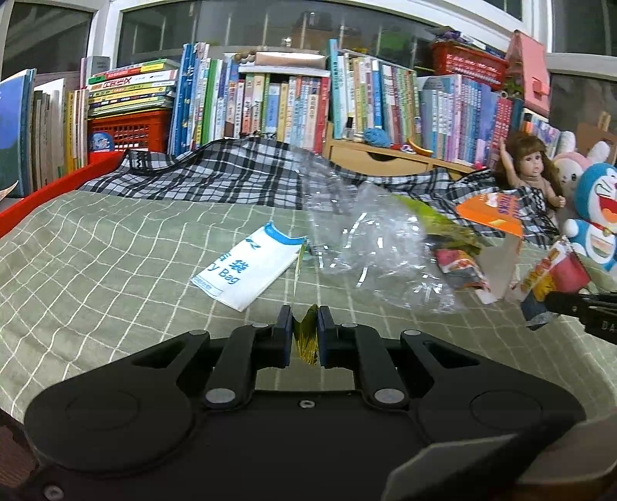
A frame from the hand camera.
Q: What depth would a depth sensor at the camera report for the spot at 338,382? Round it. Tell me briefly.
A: Depth: 18 centimeters.
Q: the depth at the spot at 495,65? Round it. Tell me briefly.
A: About 54 centimeters from the camera.
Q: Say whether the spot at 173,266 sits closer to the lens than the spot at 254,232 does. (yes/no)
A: yes
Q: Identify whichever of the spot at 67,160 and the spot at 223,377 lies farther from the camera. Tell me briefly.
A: The farther one is the spot at 67,160.
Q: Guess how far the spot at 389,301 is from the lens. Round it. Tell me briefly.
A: 27 centimeters or so.
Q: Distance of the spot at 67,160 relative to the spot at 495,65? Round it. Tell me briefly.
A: I'd say 110 centimeters.
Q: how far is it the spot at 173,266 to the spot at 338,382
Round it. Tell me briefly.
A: Looks like 19 centimeters.
